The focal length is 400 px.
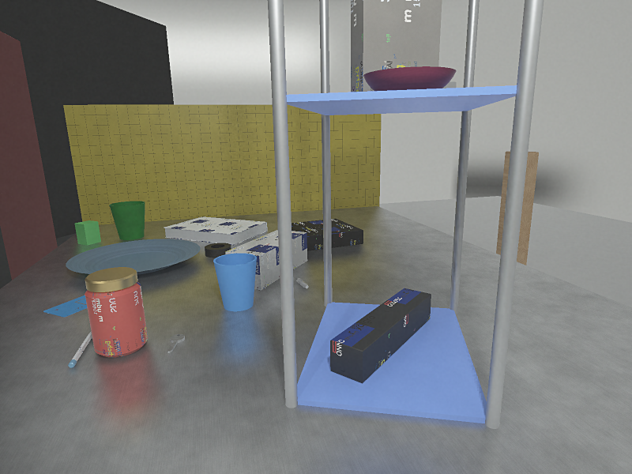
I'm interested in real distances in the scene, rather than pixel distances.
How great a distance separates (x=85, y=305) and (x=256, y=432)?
1.455 feet

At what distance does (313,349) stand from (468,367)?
0.600ft

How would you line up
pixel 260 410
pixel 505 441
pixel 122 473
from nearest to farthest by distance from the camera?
pixel 122 473 < pixel 505 441 < pixel 260 410

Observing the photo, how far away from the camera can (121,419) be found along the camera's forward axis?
395mm

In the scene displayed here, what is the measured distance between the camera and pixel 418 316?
0.540 m

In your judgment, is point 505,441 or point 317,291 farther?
point 317,291

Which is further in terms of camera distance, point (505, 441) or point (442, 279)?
point (442, 279)

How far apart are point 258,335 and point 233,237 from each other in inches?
19.71

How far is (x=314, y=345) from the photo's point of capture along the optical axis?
1.685 ft

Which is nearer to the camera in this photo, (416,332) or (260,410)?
(260,410)

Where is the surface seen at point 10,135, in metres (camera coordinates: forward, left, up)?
(2.020, 1.527, 0.508)

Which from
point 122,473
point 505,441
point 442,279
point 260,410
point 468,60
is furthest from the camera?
point 442,279

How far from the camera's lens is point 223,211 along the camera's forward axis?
1.401m

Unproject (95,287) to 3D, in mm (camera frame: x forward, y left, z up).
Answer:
(481, 262, -60)

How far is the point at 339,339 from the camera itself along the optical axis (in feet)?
1.470

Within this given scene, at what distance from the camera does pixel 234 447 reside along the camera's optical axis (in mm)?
356

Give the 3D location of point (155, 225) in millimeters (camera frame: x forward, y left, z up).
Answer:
(1275, 508, 36)

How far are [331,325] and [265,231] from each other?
62.8 centimetres

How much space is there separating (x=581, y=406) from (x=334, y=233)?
2.095 feet

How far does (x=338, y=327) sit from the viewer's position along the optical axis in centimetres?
56.1

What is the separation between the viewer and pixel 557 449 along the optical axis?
34.6 cm

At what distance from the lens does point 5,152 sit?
195.1cm

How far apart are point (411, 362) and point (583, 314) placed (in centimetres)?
31.4
